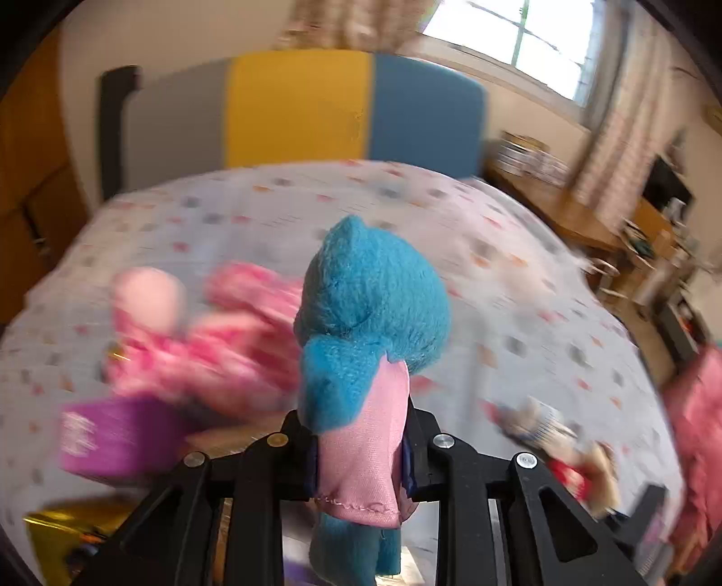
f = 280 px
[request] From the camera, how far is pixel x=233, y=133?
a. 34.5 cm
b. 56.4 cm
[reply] b.
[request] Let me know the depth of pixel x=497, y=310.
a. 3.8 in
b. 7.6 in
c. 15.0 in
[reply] c.
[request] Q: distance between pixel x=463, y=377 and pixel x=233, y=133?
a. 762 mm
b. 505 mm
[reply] a.
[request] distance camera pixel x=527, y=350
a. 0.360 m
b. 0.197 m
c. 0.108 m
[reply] a.
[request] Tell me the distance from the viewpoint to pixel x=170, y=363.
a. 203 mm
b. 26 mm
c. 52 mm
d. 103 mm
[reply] a.
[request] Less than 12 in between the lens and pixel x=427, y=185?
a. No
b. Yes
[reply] a.
